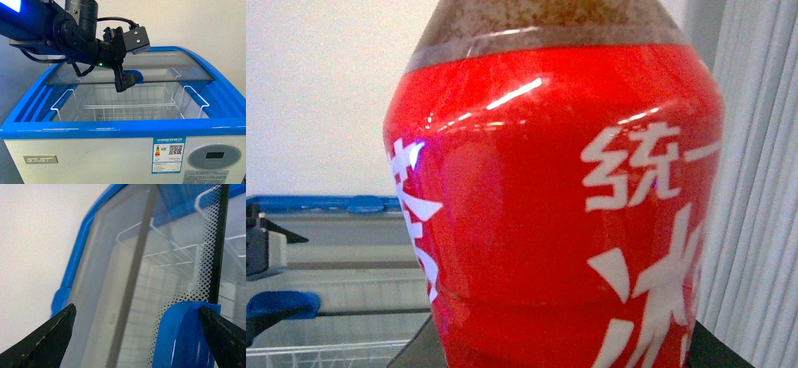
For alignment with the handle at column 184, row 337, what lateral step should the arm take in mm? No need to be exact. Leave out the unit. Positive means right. +27
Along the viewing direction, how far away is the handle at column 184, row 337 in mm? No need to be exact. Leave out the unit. 88
